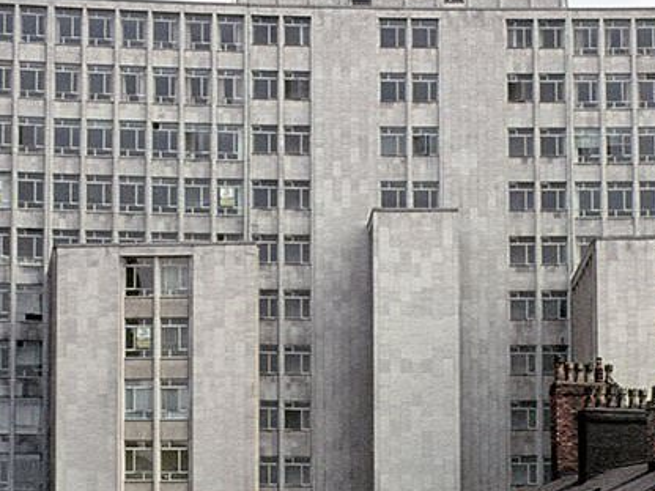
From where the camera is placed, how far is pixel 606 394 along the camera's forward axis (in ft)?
229

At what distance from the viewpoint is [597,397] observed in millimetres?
69106

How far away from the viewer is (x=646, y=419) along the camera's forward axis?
6291 centimetres

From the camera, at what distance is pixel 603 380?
71.2 meters

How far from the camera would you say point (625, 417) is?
68057mm

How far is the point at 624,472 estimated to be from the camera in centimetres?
6036

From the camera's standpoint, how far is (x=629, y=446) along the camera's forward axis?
67458mm

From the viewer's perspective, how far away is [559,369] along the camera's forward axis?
7055 centimetres

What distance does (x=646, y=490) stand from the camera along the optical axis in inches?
2038
